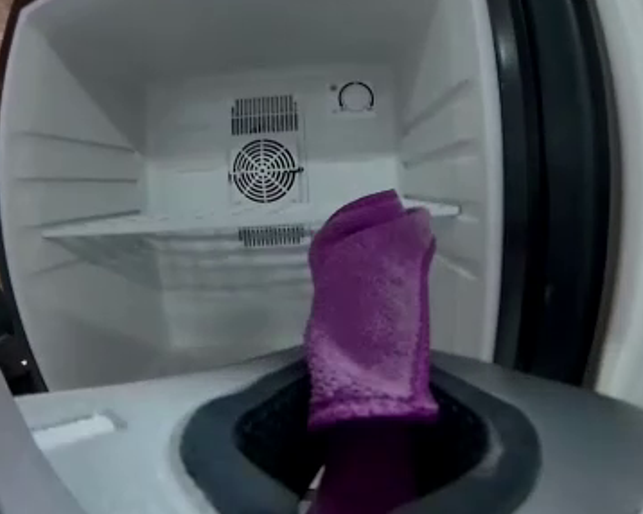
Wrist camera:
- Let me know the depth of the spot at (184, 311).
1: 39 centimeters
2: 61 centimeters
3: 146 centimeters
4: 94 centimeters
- 1: 39 centimeters
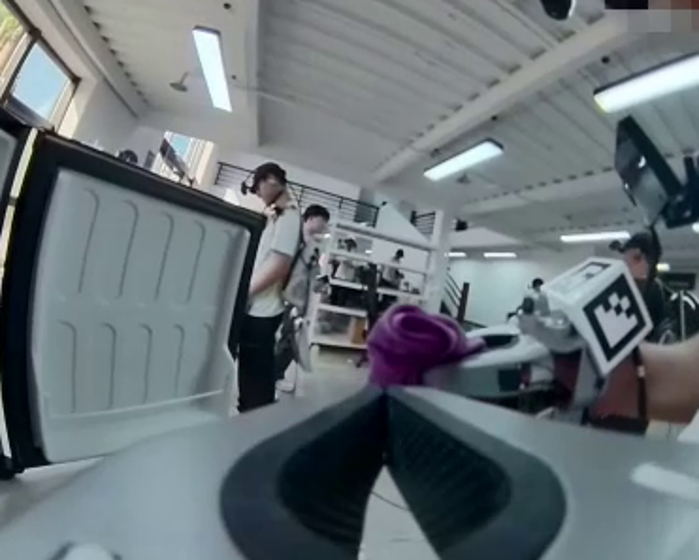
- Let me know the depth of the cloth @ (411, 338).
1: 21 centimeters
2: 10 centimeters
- 1: 21 centimeters
